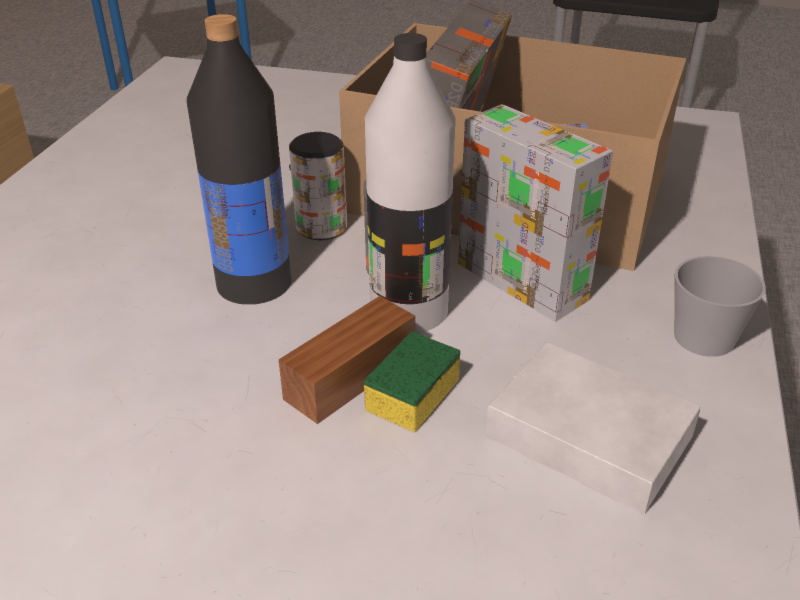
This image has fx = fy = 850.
What is the distance between the camera and the sponge near x=412, y=381?
=> ~810 millimetres
Give me the depth of pixel x=100, y=329.
=> ~939 millimetres
Given the cup near x=707, y=318 and pixel x=249, y=576, return the one farther from the camera.
=> the cup near x=707, y=318
The bottle near x=239, y=169 closer than 400 millimetres to the lens?
=> no
What's the camera depth reading for the box near x=531, y=208?
=> ~903 millimetres
Is the gap between the camera and pixel x=71, y=188 smaller than 1800 millimetres?
=> yes
